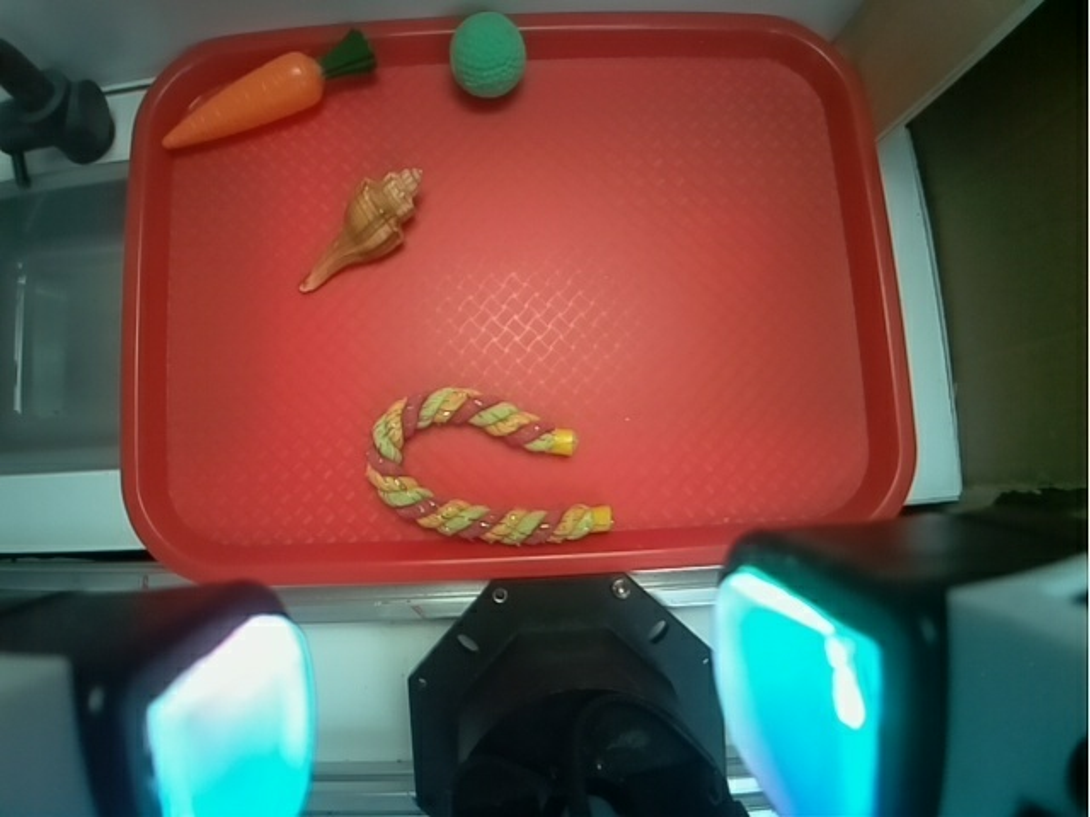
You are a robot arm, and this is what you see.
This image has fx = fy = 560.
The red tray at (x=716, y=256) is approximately 25 centimeters in width.
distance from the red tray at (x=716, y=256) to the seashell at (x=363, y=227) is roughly 18 centimeters
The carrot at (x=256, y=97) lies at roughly 28 centimeters from the camera.
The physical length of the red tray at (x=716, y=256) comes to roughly 40 centimeters.
